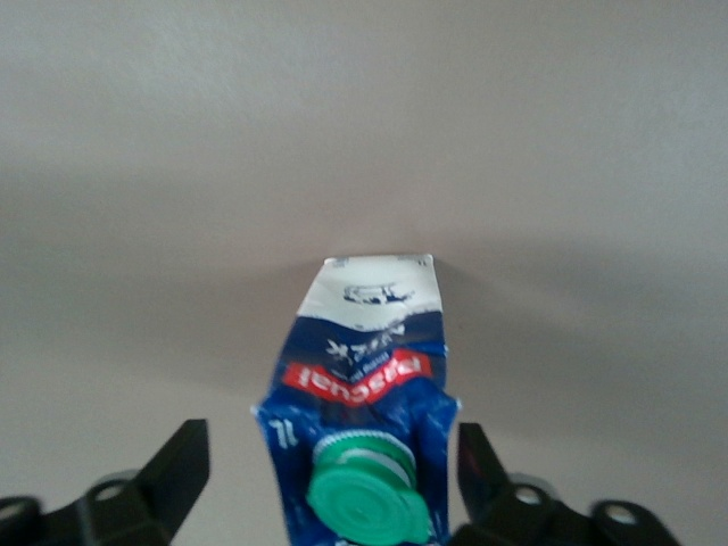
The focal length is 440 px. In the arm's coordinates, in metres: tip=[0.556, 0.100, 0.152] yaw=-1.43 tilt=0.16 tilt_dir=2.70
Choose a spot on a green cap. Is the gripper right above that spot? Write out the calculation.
Green cap: at (364, 502)
Where the gripper would land: (337, 434)
Offset right in the picture ≈ 0.015 m
Offset up in the picture ≈ 0.010 m, after correcting for the viewing angle (in raw pixels, the point is below the landing spot)
Picture right, in the arm's axes = (cos(yaw), sin(yaw)) = (cos(-1.43), sin(-1.43)) = (0.140, -0.990)
Picture up, in the arm's axes = (-sin(yaw), cos(yaw)) = (0.990, 0.140)
Move = offset right × picture right + offset up × picture up = 0.015 × (0.140, -0.990) + 0.010 × (0.990, 0.140) = (0.012, -0.013) m
Goal = tip + move = (0.556, 0.100) + (0.012, -0.013) = (0.568, 0.087) m
Distance to move = √(0.012² + (-0.013)²) = 0.018 m
Lined up (within 0.02 m)? 0.018 < 0.02, so yes
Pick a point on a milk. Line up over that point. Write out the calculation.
Milk: at (364, 387)
Where the gripper would land: (337, 434)
Offset right in the picture ≈ 0.012 m
Offset up in the picture ≈ 0.027 m
Picture right, in the arm's axes = (cos(yaw), sin(yaw)) = (cos(-1.43), sin(-1.43)) = (0.140, -0.990)
Picture up, in the arm's axes = (-sin(yaw), cos(yaw)) = (0.990, 0.140)
Move = offset right × picture right + offset up × picture up = 0.012 × (0.140, -0.990) + 0.027 × (0.990, 0.140) = (0.028, -0.008) m
Goal = tip + move = (0.556, 0.100) + (0.028, -0.008) = (0.584, 0.092) m
Distance to move = √(0.028² + (-0.008)²) = 0.029 m
Lined up before moving (within 0.02 m)? 0.029 ≥ 0.02, so no
